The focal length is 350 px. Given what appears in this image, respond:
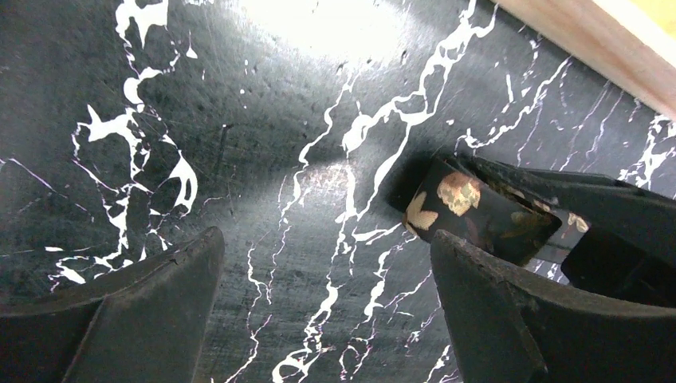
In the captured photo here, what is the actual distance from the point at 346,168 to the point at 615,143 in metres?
0.210

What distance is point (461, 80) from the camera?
18.7 centimetres

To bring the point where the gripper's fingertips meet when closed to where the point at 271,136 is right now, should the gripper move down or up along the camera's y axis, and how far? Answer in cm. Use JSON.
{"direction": "up", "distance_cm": 4.6}

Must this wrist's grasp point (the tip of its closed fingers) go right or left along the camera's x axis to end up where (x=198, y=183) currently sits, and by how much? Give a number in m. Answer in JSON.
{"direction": "left", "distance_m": 0.061}

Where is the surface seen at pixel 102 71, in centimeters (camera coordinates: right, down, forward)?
(-9.0, -4.9, 13.4)

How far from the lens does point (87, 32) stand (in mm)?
128

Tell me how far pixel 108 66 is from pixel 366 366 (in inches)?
9.86

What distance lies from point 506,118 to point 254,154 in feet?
0.496

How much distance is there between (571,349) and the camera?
0.205 feet

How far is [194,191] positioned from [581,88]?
24.0 centimetres

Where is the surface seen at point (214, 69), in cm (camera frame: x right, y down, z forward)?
(-5.0, -5.4, 14.7)

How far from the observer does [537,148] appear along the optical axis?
226 millimetres

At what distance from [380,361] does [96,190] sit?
0.738 feet

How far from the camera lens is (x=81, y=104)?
13.7cm

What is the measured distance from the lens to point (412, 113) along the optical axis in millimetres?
186

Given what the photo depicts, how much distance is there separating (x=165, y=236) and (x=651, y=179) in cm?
36.6

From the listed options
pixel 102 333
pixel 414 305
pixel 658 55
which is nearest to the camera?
pixel 102 333

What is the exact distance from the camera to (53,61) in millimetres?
128

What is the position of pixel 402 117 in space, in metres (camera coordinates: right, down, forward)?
(0.038, -0.041, 0.185)

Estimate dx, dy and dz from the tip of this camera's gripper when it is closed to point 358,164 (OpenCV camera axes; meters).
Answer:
(0.017, -0.034, 0.039)

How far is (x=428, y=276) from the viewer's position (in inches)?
9.56

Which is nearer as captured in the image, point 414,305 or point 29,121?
point 29,121

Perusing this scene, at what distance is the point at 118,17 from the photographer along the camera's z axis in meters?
0.129

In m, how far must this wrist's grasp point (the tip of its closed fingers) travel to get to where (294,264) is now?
0.061

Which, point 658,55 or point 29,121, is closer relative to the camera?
point 29,121

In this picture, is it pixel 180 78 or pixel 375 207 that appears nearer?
pixel 180 78

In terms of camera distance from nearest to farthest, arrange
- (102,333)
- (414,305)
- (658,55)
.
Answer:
(102,333), (658,55), (414,305)
